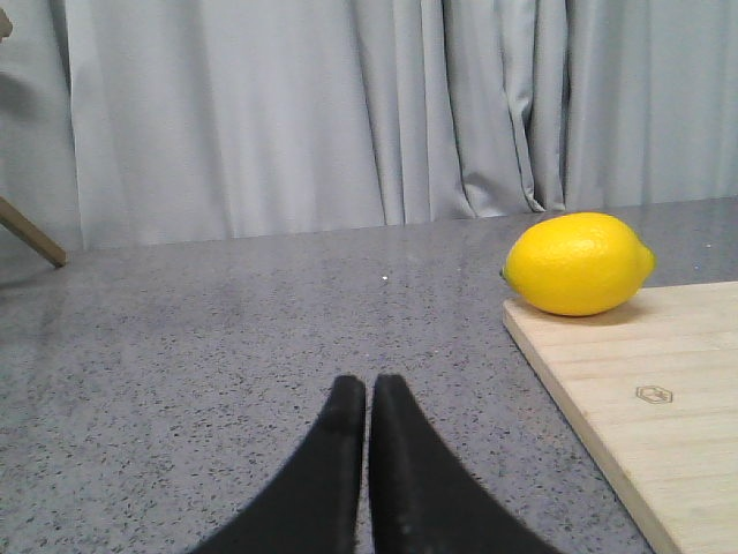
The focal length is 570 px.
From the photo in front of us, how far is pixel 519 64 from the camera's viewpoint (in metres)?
0.656

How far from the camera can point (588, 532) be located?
0.227 meters

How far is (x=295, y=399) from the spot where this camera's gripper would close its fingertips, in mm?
232

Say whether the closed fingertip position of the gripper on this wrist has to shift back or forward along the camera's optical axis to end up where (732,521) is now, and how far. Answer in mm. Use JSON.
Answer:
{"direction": "forward", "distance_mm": 88}

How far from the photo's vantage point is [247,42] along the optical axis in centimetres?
67.1

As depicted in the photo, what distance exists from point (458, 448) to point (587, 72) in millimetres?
544

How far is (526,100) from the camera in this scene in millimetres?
669

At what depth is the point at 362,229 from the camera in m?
0.713

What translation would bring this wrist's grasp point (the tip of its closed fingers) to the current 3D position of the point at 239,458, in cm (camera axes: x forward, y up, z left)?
(17.1, -7.0, 6.5)

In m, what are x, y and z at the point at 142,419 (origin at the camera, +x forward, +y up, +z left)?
(0.329, -0.095, 0.130)

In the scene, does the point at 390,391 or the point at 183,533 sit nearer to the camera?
the point at 390,391

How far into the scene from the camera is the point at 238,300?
50.3 centimetres

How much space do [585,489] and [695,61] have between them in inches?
25.61

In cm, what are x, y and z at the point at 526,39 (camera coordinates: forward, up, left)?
(64.9, 24.2, -17.8)

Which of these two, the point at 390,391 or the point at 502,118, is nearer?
the point at 390,391

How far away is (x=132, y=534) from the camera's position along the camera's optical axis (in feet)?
0.798

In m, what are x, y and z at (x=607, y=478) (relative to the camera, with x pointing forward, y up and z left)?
(0.248, -0.097, -0.103)

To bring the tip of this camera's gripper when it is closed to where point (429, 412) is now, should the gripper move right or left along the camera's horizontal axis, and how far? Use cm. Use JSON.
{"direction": "right", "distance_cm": 3.3}

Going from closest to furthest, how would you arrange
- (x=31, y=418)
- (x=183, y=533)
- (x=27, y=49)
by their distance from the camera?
(x=183, y=533)
(x=31, y=418)
(x=27, y=49)

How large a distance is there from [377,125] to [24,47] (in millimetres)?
400

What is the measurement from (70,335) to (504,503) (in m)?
0.367

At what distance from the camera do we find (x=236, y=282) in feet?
1.820

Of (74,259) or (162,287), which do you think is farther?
(74,259)

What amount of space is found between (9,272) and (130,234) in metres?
0.133

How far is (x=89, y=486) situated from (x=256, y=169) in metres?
0.484

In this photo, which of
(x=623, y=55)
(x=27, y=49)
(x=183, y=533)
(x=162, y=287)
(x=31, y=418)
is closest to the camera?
(x=183, y=533)

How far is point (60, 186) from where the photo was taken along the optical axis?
2.229 ft
